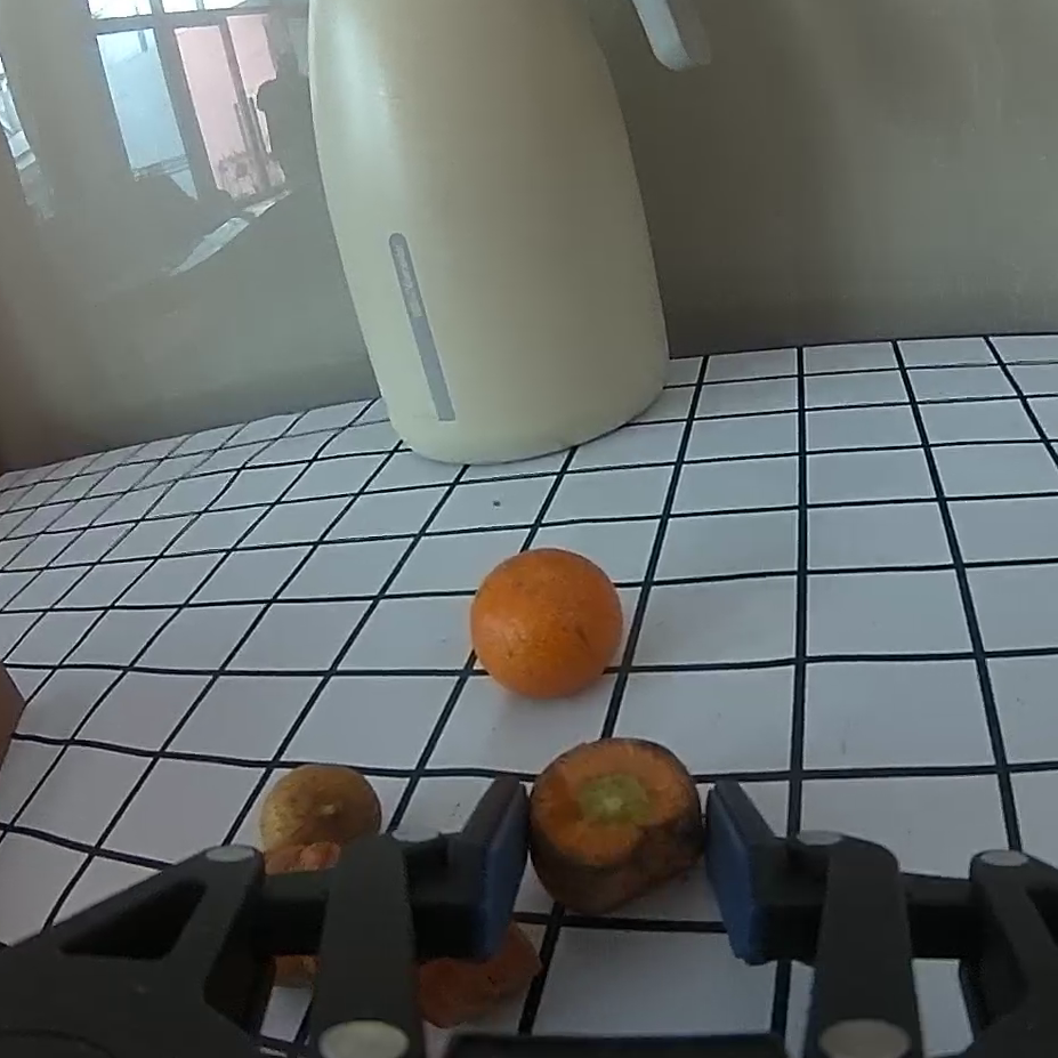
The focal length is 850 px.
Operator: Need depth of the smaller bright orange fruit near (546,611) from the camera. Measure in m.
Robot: I'd estimate 0.21 meters.
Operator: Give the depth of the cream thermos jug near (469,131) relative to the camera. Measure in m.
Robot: About 0.28 meters.
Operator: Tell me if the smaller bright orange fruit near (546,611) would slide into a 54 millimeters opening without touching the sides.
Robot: Yes
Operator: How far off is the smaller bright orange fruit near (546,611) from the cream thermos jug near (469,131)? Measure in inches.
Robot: Roughly 8 inches.
